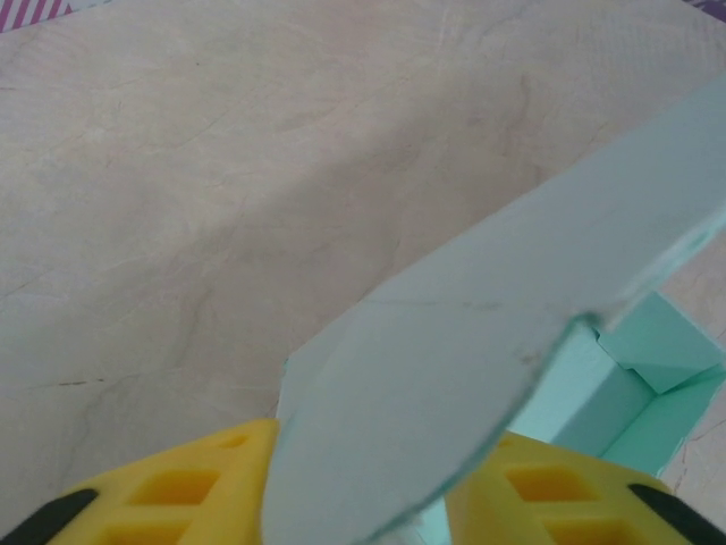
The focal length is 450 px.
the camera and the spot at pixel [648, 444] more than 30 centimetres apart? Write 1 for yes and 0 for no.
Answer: 0
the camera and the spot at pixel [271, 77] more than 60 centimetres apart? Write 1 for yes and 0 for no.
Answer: 0
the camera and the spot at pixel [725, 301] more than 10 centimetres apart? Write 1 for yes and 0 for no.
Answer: 1
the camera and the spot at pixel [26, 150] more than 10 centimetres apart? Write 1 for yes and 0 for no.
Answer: 1
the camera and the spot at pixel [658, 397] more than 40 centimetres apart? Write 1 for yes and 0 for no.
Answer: 0
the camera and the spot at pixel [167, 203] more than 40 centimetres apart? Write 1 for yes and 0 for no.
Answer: 0
